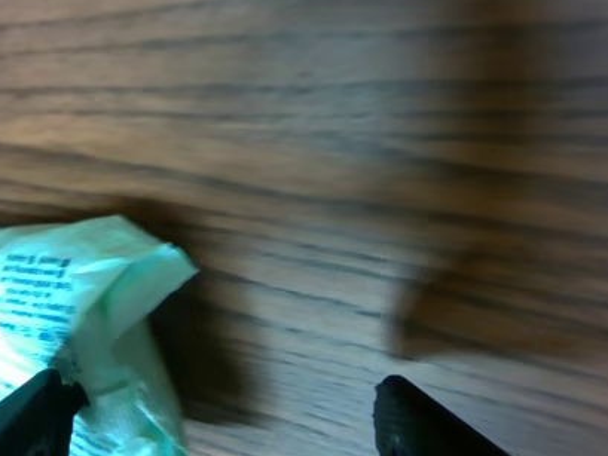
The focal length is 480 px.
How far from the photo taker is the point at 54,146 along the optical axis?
0.11 metres

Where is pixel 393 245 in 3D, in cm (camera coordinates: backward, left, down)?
(-10.0, -1.7, 0.4)

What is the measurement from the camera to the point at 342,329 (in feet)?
0.36

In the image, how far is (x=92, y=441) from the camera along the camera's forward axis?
97mm

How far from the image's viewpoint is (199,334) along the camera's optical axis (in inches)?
4.69

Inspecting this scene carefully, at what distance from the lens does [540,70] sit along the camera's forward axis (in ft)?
0.27

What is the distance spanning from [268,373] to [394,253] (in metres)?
0.04

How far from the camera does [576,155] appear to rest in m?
0.09

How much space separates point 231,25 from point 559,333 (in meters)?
0.09

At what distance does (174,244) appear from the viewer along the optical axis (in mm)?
111

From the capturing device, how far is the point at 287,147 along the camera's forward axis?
9.6 cm

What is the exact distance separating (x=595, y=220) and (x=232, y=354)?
8.0 cm

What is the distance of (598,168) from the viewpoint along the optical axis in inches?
3.43

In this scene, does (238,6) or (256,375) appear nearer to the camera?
(238,6)

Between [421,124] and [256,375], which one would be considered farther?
[256,375]

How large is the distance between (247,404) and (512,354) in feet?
0.21

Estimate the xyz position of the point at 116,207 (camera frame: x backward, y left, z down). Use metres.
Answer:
(-0.110, 0.045, -0.005)

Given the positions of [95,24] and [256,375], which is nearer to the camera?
[95,24]

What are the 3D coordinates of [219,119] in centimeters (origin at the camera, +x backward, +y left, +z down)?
(-9.7, 1.7, -2.2)

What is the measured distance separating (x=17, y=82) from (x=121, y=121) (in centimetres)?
2.8
